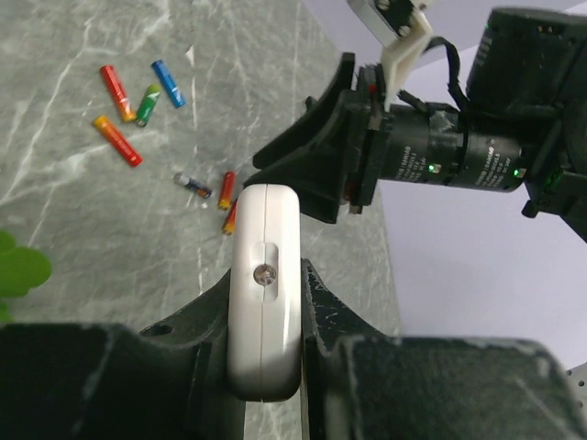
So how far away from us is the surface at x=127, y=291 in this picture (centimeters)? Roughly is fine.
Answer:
26 centimeters.
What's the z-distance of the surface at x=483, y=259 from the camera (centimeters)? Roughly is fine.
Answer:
77 centimeters, roughly.
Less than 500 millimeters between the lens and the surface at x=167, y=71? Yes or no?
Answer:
yes
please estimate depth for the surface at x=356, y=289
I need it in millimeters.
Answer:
Approximately 622 millimeters.
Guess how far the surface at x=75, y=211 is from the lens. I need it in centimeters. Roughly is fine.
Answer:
Looks like 24 centimeters.
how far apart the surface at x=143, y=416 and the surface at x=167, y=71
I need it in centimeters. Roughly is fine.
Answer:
~35 centimeters
